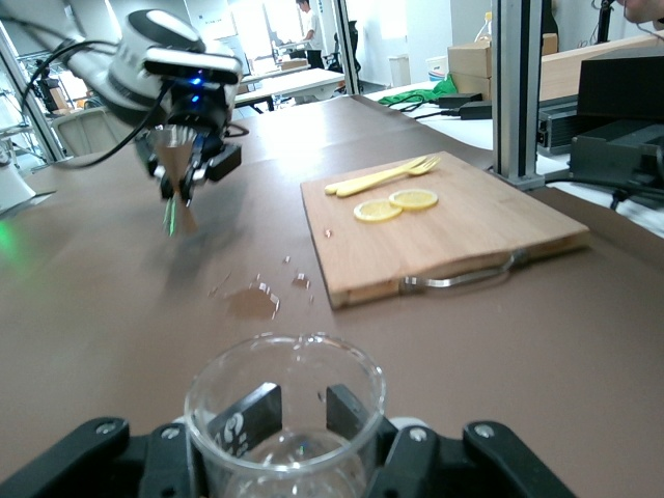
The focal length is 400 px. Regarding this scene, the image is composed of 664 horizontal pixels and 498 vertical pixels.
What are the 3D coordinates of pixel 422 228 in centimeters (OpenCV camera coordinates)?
(9.1, -2.3, 41.5)

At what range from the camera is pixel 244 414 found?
13.5 centimetres

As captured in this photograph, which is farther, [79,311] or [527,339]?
[79,311]

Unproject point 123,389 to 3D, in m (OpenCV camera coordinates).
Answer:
(-0.163, 0.107, 0.308)

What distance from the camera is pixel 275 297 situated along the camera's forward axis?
384 millimetres

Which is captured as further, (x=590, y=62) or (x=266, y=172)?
(x=266, y=172)

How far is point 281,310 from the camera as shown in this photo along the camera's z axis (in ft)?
1.188

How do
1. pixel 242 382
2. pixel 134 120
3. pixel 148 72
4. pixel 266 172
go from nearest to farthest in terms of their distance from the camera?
pixel 242 382
pixel 148 72
pixel 134 120
pixel 266 172

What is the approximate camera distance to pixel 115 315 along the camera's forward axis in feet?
1.341

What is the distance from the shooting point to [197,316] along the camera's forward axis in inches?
14.95

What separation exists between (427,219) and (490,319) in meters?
0.158

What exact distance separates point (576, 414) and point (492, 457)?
164 millimetres

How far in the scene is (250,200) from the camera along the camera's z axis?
65.6cm

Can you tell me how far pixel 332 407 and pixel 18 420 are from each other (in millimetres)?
291

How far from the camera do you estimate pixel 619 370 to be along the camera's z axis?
23.9 centimetres

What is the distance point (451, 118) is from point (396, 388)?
0.829 m

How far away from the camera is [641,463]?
19.2 cm
